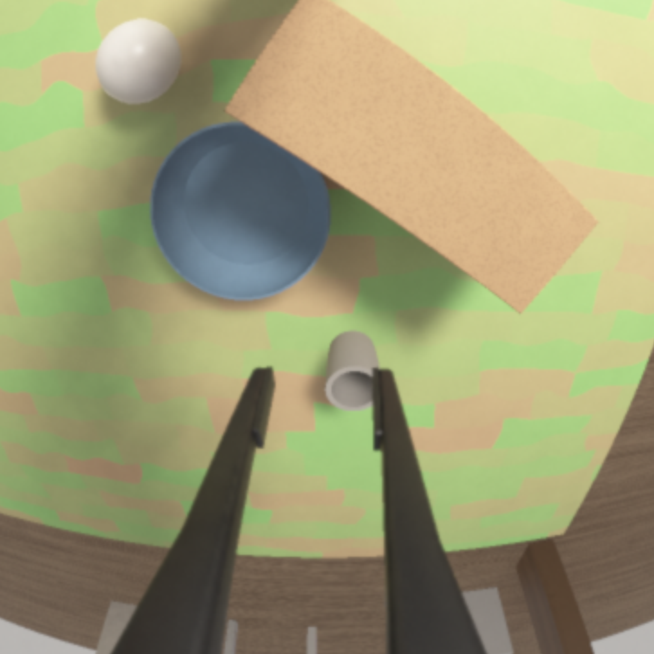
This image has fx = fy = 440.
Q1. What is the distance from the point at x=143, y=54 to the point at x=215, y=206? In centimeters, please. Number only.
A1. 14.2

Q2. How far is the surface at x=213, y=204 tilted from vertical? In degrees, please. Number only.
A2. 90

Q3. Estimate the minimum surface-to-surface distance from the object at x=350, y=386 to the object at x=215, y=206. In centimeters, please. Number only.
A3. 7.7

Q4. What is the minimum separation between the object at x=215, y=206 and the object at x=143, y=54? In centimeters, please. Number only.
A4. 4.1

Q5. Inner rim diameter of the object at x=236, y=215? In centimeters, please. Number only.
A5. 14.0

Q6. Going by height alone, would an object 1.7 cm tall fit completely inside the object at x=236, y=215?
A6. yes

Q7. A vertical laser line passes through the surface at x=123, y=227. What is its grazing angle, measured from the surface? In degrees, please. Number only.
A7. 90

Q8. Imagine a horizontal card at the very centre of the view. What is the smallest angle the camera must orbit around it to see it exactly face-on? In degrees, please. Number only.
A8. 30

